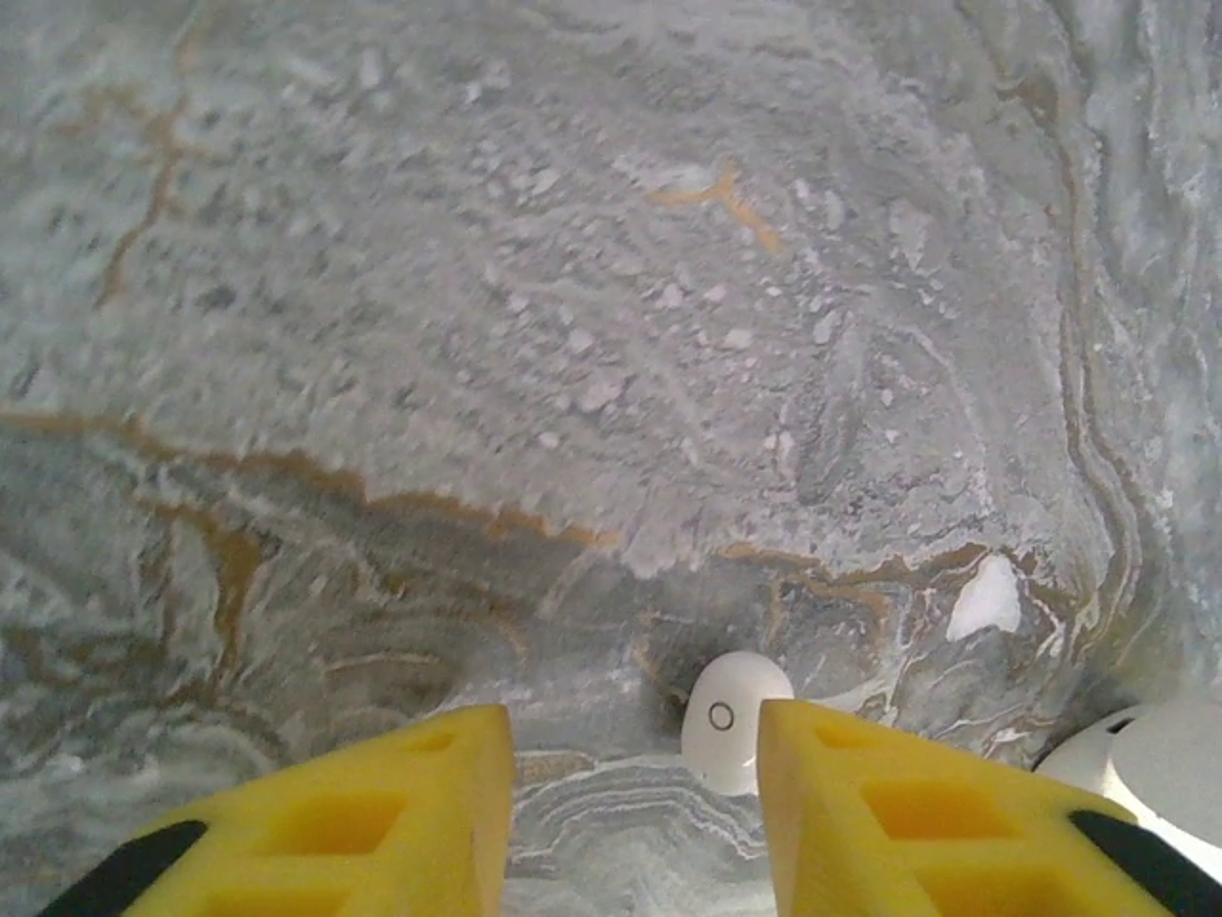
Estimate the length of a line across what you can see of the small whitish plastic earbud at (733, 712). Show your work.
Physical size ~ 2.1 cm
Edge pixels: (706, 783), (757, 655)
Size in pixels = sqrt((757 - 706)**2 + (783 - 655)**2) = 138 px
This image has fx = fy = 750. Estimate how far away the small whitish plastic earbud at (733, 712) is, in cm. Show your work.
Distance from the camera = focal length * physical size / size in pixels = 750 * 2.1 / 138 = 11.4 cm
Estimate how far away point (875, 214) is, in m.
0.113
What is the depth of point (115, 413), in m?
0.077
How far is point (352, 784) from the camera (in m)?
0.070
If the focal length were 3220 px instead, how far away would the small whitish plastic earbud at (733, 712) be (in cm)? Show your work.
Distance from the camera = focal length * physical size / size in pixels = 3220 * 2.1 / 138 = 49.0 cm
